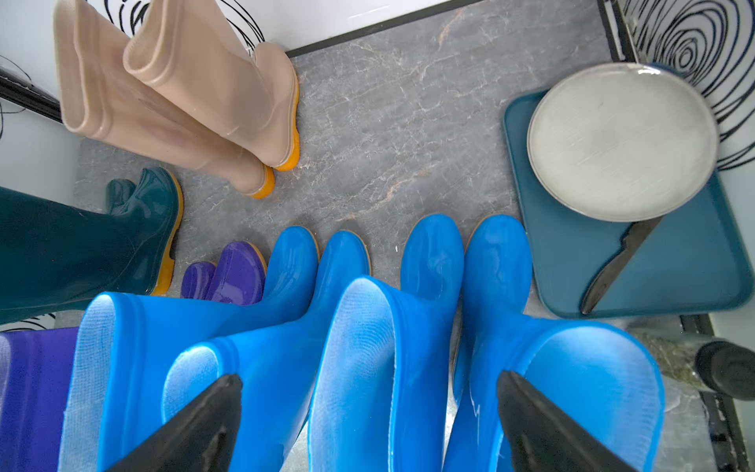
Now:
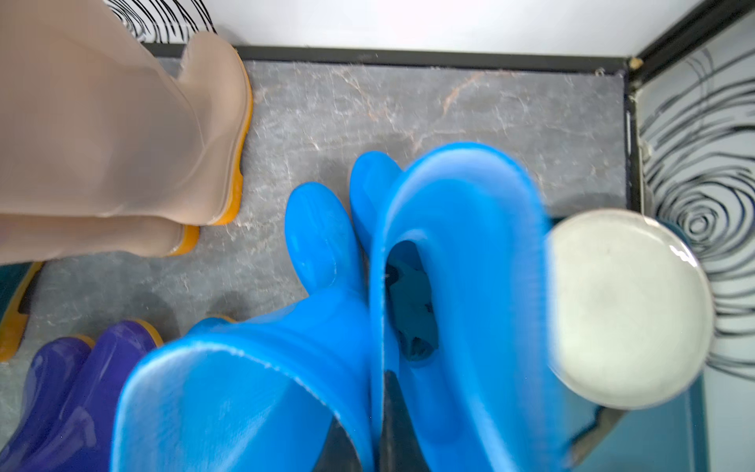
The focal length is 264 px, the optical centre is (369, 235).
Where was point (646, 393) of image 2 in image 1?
[662, 206]
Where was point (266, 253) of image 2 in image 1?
[323, 181]
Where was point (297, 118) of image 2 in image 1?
[331, 83]
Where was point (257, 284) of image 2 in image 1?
[319, 205]
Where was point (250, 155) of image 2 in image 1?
[302, 118]
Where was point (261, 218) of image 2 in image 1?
[315, 158]
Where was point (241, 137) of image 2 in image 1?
[294, 104]
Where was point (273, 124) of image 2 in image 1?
[314, 93]
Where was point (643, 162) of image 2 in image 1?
[632, 34]
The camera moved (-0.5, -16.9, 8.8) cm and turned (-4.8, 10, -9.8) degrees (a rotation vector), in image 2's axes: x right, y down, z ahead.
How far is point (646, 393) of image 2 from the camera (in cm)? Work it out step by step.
Match in image 1: (662, 206)
Lens distortion: small, but non-square pixels can throw off triangulation
Depth ~ 29.2 cm
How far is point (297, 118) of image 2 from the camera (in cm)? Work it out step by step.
Match in image 1: (331, 83)
Lens distortion: small, but non-square pixels can throw off triangulation
Depth ~ 37.1 cm
